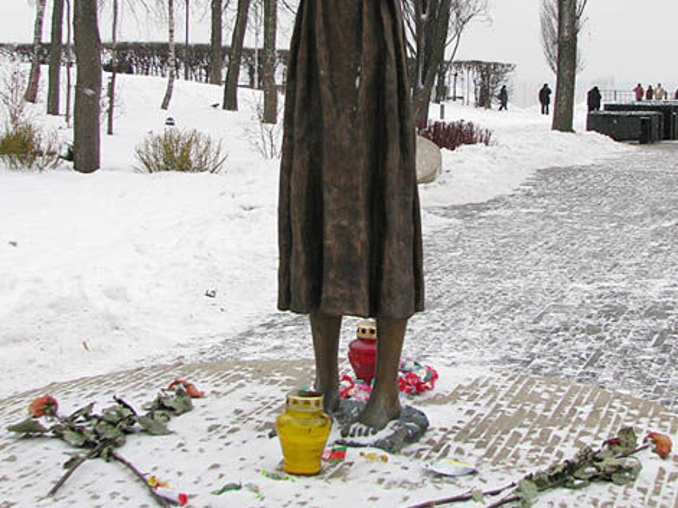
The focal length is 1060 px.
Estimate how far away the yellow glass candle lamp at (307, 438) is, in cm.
297.1
